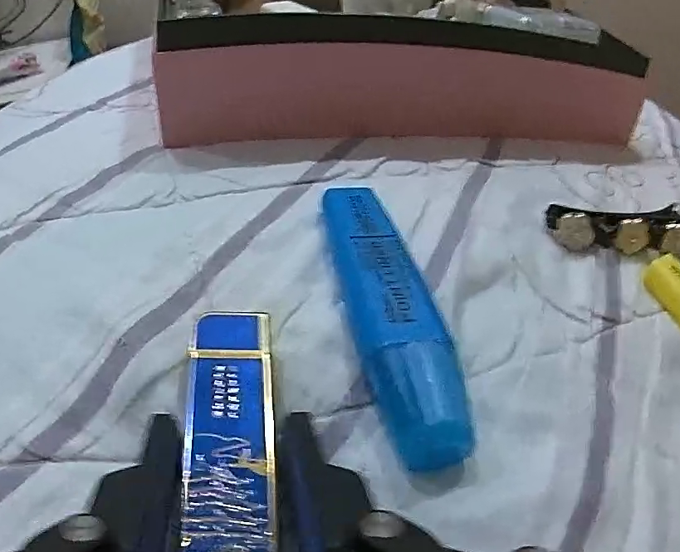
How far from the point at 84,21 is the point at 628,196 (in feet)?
3.742

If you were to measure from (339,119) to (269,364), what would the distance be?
140 millimetres

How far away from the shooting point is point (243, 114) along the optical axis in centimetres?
21.0

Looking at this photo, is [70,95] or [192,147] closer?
[192,147]

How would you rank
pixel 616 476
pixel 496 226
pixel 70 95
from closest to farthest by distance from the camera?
pixel 616 476 < pixel 496 226 < pixel 70 95

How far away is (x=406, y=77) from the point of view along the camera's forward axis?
0.718 ft

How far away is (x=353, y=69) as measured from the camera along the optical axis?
0.210 meters

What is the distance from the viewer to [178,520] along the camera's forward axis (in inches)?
3.64

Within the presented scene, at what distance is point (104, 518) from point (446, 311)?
4.39 inches

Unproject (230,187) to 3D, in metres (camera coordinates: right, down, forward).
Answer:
(-0.041, -0.034, 0.189)

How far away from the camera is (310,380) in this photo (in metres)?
0.130

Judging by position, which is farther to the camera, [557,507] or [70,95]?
[70,95]

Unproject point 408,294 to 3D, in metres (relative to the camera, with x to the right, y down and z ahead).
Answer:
(0.019, 0.005, 0.141)

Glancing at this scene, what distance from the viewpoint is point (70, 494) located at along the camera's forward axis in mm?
95

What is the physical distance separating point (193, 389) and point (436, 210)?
0.119m

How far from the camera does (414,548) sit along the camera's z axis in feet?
0.244

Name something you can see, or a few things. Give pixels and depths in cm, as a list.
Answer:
- quilted bed [70, 268]: 14.6 cm
- blue box [228, 417]: 10.7 cm
- pink box [394, 93]: 22.3 cm
- blue highlighter [394, 324]: 13.1 cm

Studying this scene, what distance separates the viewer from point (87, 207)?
169 mm
